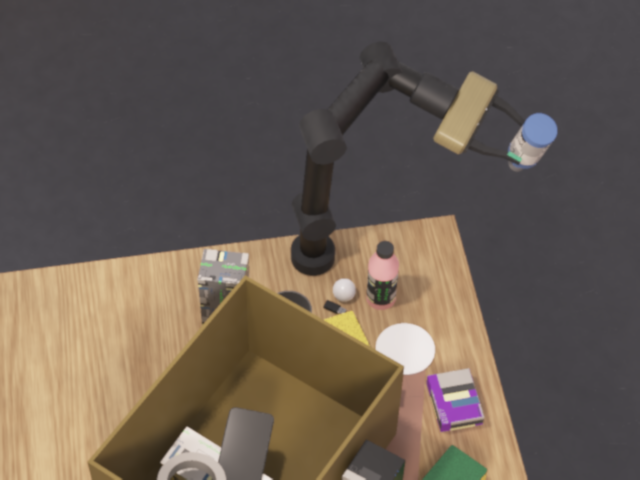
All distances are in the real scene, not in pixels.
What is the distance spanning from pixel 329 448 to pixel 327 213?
0.398m

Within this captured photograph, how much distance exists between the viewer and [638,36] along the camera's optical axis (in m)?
4.073

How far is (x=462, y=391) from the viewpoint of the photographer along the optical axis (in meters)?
2.468

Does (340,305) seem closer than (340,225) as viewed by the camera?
Yes

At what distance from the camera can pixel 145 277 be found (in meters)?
2.624

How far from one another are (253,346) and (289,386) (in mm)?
92

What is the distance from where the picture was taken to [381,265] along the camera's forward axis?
2495 mm

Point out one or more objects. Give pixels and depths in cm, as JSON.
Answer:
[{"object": "ball", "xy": [344, 290], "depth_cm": 257.1}, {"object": "coaster", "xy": [407, 347], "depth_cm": 254.3}]

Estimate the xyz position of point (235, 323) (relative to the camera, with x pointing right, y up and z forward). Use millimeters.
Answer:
(-138, -136, 2414)

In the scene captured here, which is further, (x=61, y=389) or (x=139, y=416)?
(x=61, y=389)

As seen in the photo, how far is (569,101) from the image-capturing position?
12.898 feet

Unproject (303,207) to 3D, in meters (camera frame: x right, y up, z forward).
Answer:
(-0.028, 0.055, 2.510)

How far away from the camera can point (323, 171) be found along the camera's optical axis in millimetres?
2416

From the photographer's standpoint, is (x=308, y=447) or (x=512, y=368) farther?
(x=512, y=368)

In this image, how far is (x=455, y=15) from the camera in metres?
4.108

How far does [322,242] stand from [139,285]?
0.334 metres

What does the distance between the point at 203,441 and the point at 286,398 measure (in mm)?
193

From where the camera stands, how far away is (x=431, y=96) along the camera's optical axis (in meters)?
2.551
